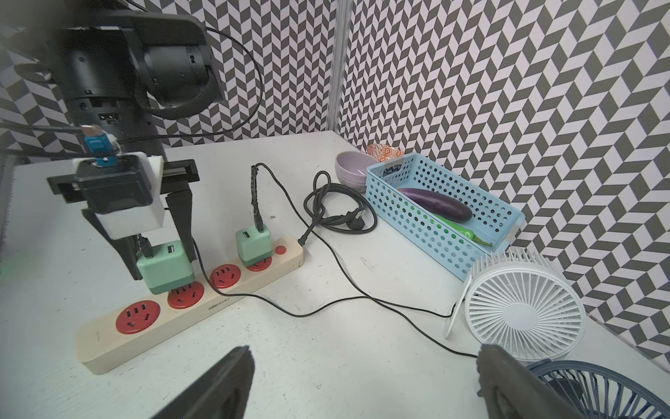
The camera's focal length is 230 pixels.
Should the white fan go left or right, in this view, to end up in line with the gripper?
left
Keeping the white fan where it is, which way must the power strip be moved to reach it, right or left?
right
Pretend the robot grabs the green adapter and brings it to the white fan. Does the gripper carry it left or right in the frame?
right
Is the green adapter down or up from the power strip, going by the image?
up
